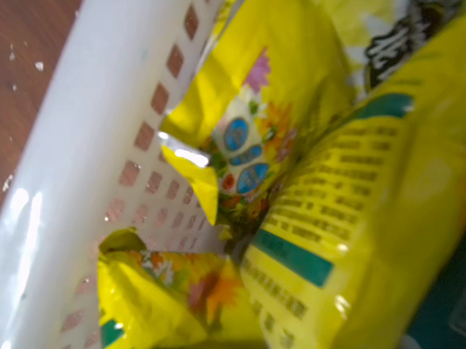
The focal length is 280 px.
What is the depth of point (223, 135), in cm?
8.5
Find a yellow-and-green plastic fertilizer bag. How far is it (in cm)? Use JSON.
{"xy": [147, 319], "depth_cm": 6.7}
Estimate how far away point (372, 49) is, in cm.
10.4
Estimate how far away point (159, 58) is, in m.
0.070
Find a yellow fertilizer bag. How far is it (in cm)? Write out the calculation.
Location: (271, 75)
Opposite edges: (201, 206), (318, 13)
Apparent size = √((318 - 201)² + (206 - 13)²) = 226 px
Actual size ≈ 7.1 cm
Distance = focal length · actual size / apparent size = 280 · 7.1 / 226 = 8.8 cm
